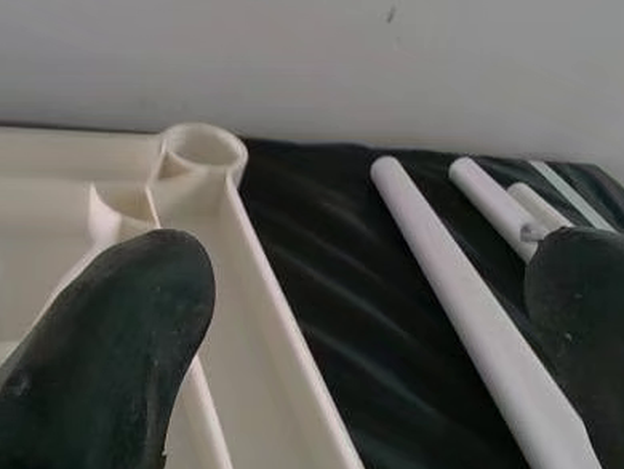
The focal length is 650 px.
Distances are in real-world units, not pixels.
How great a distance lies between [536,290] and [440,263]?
0.345 metres

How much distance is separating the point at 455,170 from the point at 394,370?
0.851 ft

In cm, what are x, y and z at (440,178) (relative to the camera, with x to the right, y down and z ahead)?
(11.4, -4.9, 57.1)

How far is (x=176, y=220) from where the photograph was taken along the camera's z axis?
0.400 m

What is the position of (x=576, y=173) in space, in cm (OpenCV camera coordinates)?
(28.2, -6.4, 68.1)

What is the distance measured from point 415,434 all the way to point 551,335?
0.252 m

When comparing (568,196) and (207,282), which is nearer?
(207,282)

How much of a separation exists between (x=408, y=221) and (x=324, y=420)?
212 millimetres

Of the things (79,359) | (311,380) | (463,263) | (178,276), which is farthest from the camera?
(463,263)

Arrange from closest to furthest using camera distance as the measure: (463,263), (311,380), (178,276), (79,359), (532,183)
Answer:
(79,359), (178,276), (311,380), (463,263), (532,183)

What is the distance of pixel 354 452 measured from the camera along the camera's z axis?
295mm

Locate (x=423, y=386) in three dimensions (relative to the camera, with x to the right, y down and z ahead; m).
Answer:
(0.062, 0.085, 0.360)

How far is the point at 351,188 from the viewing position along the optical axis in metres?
0.518

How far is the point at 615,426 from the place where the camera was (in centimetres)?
7.7

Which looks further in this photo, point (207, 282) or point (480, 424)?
point (480, 424)

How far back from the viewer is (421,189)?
0.546 m

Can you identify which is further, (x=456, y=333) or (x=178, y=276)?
(x=456, y=333)

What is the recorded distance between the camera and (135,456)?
0.067 m

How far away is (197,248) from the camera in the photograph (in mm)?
99

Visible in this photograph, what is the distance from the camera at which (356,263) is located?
0.437 m

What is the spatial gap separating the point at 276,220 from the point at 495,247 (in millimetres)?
175

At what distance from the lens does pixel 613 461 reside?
0.253ft

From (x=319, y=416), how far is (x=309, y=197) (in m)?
0.219
